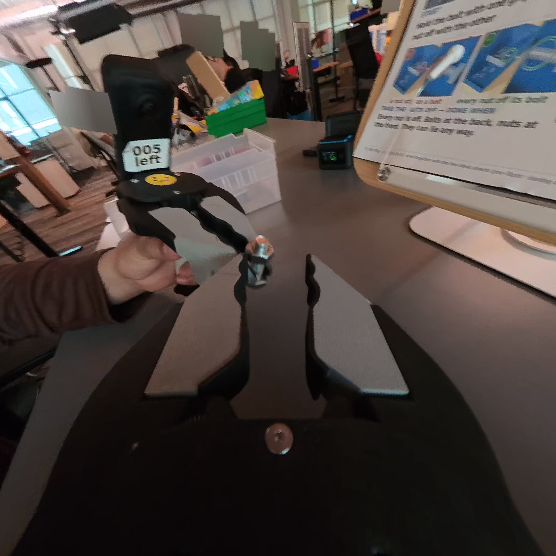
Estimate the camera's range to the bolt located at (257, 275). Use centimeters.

16.0

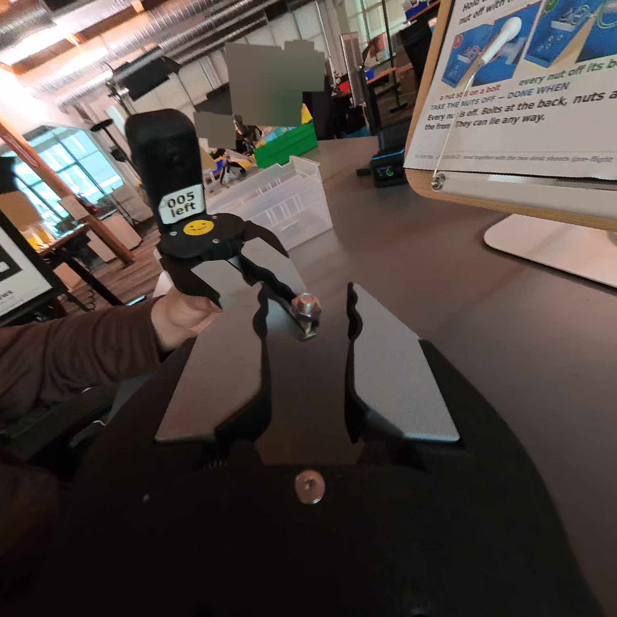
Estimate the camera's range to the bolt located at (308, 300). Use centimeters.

15.4

